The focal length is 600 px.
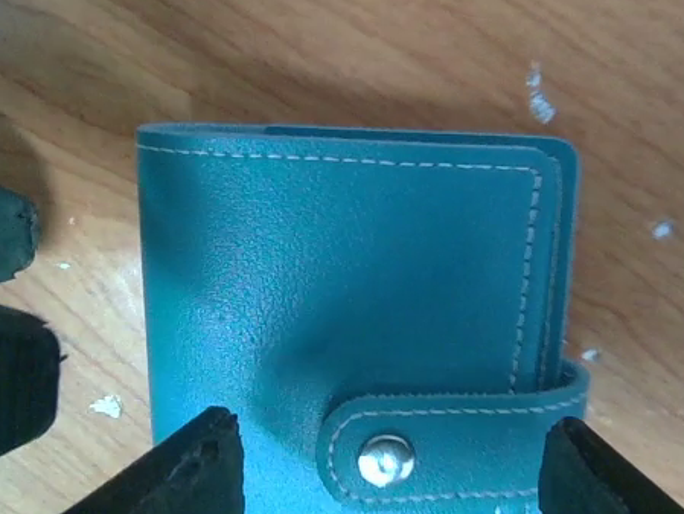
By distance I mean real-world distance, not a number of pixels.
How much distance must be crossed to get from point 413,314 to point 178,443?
41 mm

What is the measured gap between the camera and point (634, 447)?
0.382 ft

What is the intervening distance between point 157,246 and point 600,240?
0.261 ft

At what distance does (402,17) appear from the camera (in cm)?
10.5

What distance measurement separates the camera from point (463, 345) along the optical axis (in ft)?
0.325

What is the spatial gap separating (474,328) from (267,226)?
38mm

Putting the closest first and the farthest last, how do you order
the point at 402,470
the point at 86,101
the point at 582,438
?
1. the point at 582,438
2. the point at 402,470
3. the point at 86,101

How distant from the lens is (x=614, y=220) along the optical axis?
106 millimetres

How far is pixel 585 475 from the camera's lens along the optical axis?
2.80 inches

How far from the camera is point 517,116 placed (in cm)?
10.5

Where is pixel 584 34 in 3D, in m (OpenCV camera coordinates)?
(0.042, -0.039, 0.099)

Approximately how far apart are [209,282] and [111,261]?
1.56 inches

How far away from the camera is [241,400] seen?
0.347 ft

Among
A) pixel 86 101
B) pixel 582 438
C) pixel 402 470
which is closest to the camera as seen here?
pixel 582 438

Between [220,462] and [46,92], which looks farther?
[46,92]

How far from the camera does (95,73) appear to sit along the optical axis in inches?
4.75

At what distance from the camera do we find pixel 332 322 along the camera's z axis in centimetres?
10.0

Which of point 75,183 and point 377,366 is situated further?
point 75,183

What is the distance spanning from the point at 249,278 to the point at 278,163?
20 millimetres

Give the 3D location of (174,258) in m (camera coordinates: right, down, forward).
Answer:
(-0.028, 0.000, 0.102)

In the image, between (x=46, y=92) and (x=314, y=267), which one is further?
(x=46, y=92)

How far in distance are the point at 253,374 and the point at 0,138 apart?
0.076 metres

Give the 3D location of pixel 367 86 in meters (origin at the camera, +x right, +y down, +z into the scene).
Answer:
(0.005, -0.032, 0.110)
